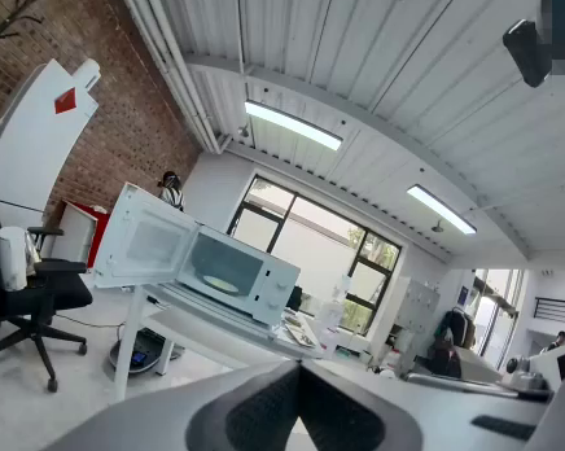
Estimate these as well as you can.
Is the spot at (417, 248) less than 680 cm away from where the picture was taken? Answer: yep
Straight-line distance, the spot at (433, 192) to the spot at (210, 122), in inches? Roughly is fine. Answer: 125 in or so.
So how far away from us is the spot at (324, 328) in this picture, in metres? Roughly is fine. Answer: The camera is 2.33 m from the spot at (324, 328).
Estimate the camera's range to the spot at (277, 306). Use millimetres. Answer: Roughly 618 mm.
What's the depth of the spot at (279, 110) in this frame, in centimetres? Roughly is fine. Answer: About 176 cm from the camera.
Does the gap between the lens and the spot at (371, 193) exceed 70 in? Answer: yep
